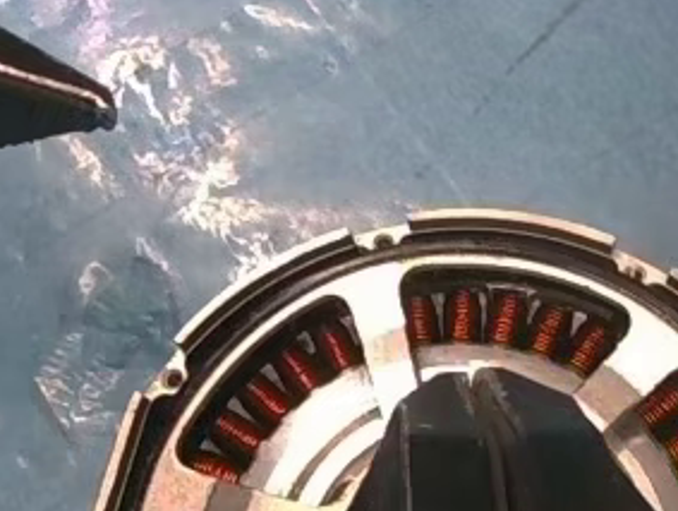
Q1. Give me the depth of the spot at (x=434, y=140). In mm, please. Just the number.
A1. 182

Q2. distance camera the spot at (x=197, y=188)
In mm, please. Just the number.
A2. 187

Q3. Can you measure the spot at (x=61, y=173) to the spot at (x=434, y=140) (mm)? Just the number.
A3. 75

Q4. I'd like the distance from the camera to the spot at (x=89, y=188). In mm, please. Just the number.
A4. 191

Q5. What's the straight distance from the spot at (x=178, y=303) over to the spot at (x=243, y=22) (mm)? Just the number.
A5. 64

